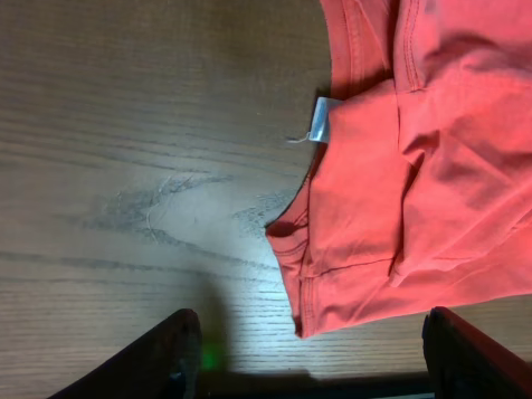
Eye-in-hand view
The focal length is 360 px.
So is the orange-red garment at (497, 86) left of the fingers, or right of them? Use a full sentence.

To line up with the orange-red garment at (497, 86), the gripper must shift right.

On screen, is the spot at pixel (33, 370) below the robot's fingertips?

Yes.

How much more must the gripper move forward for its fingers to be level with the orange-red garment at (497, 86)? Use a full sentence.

The fingertips would draw even with the orange-red garment at (497, 86) after a forward move of 7.7 inches.

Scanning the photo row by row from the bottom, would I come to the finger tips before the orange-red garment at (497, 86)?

Yes.

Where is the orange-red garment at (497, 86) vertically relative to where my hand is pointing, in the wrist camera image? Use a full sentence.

In tool coordinates, the vertical delta from the gripper's pointing axis to the orange-red garment at (497, 86) is 1.2 inches up.

